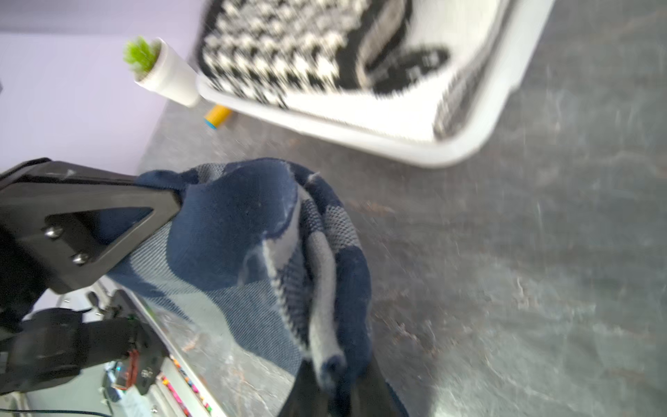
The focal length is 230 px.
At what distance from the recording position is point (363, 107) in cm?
18.0

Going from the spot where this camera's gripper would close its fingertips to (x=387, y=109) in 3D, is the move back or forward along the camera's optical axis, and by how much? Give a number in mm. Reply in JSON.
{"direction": "forward", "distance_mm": 76}

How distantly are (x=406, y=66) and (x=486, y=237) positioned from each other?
0.16 metres

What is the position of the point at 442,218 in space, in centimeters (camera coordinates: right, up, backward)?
(11.4, -1.3, -24.4)

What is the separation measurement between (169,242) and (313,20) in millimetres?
192

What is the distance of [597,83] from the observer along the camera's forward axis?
0.21 metres

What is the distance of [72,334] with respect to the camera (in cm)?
32.6

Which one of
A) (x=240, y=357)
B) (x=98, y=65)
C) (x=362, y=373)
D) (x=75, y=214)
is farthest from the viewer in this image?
(x=98, y=65)

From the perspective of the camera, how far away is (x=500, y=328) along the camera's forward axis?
0.20m

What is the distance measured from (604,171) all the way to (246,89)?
337 millimetres

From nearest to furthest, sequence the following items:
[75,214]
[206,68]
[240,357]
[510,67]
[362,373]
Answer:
[362,373] → [75,214] → [510,67] → [206,68] → [240,357]

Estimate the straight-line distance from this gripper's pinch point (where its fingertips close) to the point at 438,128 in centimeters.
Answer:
14.1

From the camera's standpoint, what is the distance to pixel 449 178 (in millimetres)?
250

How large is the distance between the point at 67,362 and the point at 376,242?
0.44 m

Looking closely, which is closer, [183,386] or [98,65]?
[183,386]

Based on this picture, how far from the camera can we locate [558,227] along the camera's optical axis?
0.20 metres

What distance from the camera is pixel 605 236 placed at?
0.624 ft

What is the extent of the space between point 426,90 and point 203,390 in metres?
0.43

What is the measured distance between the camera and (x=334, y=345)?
2.75 inches

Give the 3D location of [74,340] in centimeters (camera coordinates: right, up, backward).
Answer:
(-36.1, -17.6, -32.6)

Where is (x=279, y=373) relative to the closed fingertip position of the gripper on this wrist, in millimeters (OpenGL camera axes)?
(-65, -138, -187)

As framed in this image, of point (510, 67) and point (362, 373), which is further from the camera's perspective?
point (510, 67)

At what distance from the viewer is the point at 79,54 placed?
0.47m

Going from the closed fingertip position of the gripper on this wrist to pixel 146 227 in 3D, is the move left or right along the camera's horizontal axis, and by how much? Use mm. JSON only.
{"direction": "left", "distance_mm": 117}

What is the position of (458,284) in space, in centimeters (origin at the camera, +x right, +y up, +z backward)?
(12.2, -7.1, -22.5)

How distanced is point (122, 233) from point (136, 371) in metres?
0.38

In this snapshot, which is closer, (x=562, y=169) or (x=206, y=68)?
(x=562, y=169)
